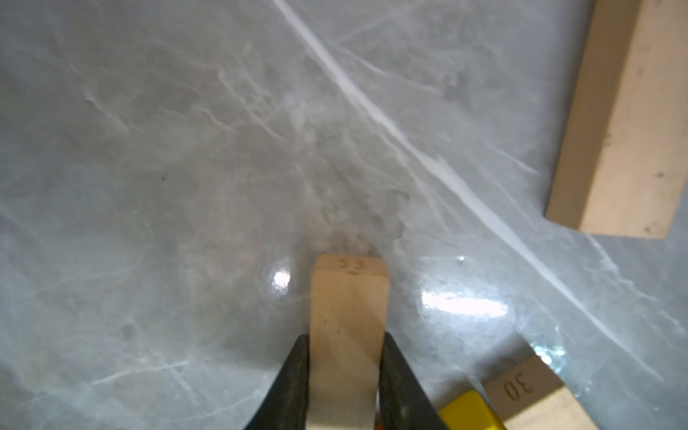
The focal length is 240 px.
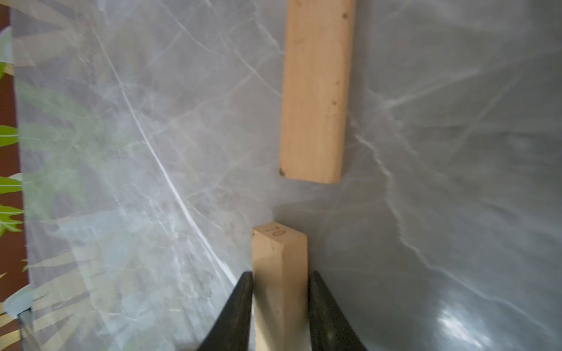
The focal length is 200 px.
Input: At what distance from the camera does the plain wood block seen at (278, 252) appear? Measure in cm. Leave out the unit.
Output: 8.2
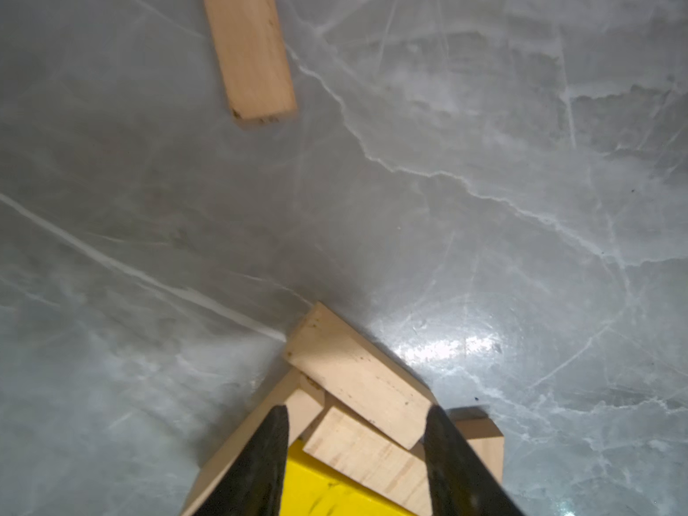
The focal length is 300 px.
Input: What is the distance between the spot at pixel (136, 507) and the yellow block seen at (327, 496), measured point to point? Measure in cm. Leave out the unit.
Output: 9.5
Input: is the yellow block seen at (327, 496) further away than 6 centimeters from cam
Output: yes
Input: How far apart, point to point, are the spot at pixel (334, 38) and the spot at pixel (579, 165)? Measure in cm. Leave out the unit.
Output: 12.6
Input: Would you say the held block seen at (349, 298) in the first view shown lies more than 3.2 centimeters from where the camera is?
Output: yes
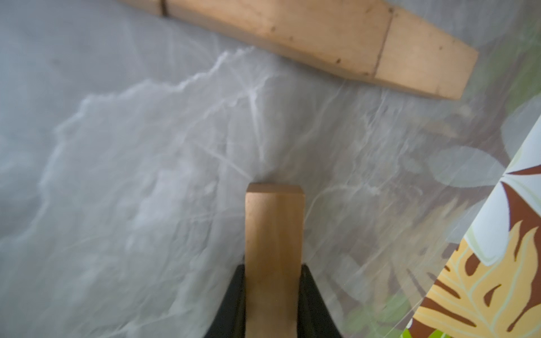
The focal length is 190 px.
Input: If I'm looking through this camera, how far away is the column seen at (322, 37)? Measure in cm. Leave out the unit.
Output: 6.3
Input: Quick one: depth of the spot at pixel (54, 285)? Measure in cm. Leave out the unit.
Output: 7.0
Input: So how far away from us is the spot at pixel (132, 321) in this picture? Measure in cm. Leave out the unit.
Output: 8.9
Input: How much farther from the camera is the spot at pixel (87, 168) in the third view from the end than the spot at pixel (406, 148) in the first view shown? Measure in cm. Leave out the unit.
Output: 10.8
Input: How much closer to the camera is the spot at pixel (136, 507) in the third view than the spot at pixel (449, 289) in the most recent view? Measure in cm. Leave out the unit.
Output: 14.8
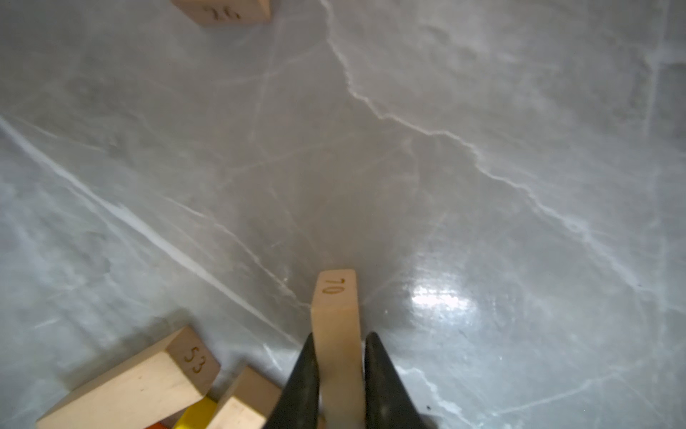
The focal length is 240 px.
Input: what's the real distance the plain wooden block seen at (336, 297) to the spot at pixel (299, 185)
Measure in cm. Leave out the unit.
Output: 3.9
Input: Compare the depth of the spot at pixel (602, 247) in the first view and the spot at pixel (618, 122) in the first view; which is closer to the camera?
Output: spot at pixel (618, 122) in the first view
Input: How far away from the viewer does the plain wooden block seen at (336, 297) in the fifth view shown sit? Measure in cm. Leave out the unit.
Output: 7.9
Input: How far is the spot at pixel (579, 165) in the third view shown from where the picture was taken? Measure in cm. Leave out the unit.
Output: 14.0
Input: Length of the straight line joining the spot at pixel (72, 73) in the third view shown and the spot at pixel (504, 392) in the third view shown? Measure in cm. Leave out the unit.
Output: 23.8
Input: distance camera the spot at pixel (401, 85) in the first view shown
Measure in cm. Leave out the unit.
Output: 7.8
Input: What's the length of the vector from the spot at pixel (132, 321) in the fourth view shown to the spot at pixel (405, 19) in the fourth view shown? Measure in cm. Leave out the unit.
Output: 17.2
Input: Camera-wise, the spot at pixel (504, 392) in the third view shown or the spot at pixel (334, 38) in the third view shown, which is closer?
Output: spot at pixel (334, 38) in the third view shown
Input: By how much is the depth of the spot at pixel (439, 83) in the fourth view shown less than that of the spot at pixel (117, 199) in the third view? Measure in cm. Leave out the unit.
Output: 3.0
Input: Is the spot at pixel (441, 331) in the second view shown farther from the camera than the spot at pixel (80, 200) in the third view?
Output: no
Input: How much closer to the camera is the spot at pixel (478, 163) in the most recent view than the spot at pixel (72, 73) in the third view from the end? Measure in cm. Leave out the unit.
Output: 3.5
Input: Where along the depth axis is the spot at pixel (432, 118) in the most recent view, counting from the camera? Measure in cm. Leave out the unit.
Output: 8.3
